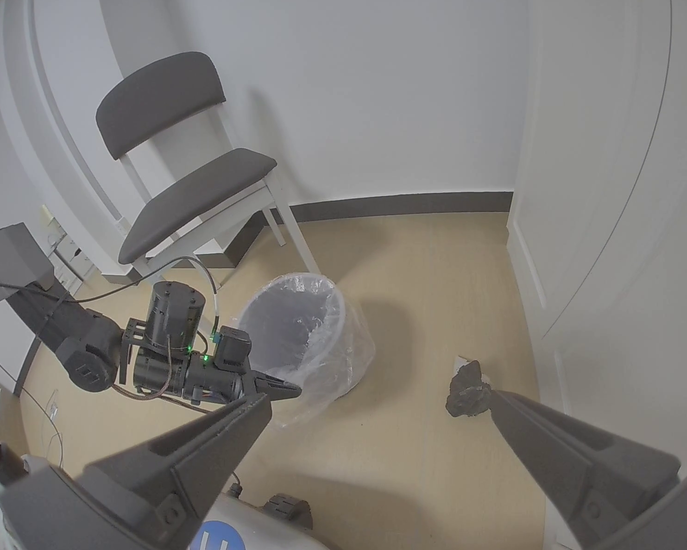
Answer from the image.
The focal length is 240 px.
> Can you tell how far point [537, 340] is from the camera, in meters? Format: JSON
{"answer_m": 0.426}
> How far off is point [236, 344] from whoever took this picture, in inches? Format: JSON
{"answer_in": 10.7}
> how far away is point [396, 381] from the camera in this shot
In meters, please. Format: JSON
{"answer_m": 0.530}
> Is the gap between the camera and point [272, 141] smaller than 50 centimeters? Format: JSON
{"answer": false}
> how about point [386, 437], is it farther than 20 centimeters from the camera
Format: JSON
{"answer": true}
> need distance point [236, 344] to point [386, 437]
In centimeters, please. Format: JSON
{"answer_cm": 39.0}
